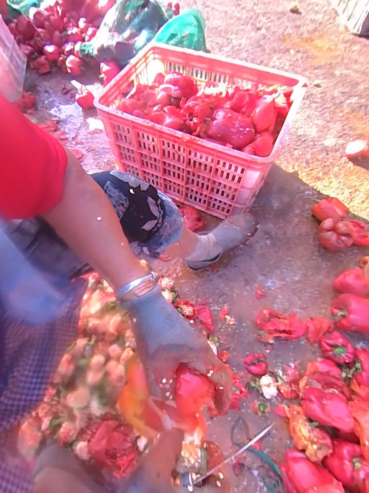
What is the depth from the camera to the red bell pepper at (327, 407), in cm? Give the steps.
Edge pixels: (301, 402), (353, 419)
Physical size parallel to the image plane ≈ 12.4 cm
Size in the image = √((353 − 301)² + (419 − 402)²) = 55 px
Focal length ≈ 240 px
Depth = focal length × physical size / size in the image = 240 × 12.4 / 55 = 54.1 cm
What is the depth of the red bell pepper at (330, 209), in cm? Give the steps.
Edge pixels: (312, 215), (348, 208)
Physical size parallel to the image plane ≈ 11.7 cm
Size in the image = √((348 − 312)² + (215 − 208)²) = 37 px
Depth = focal length × physical size / size in the image = 240 × 11.7 / 37 = 75.9 cm
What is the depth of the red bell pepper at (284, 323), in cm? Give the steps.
Edge pixels: (255, 323), (306, 324)
Physical size parallel to the image plane ≈ 13.9 cm
Size in the image = √((306 − 255)² + (324 − 323)²) = 51 px
Depth = focal length × physical size / size in the image = 240 × 13.9 / 51 = 65.4 cm
